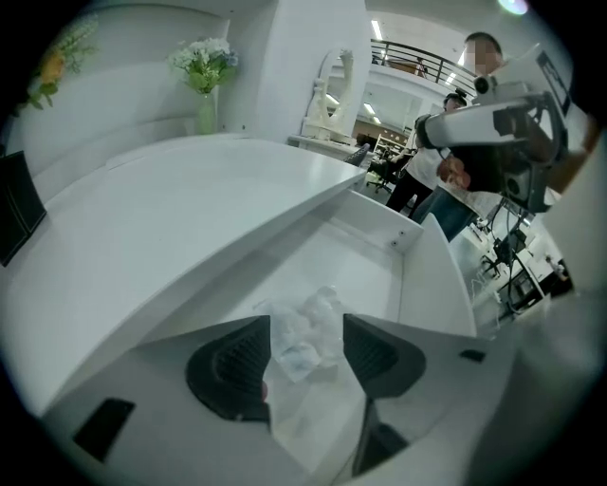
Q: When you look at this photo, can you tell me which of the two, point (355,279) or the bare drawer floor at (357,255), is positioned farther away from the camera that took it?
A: bare drawer floor at (357,255)
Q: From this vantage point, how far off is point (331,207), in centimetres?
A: 34.8
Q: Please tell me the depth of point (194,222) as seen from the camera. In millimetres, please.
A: 69
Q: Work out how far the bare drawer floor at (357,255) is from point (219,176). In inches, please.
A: 10.1
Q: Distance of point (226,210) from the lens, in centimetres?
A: 8.2
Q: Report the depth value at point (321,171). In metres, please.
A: 0.192
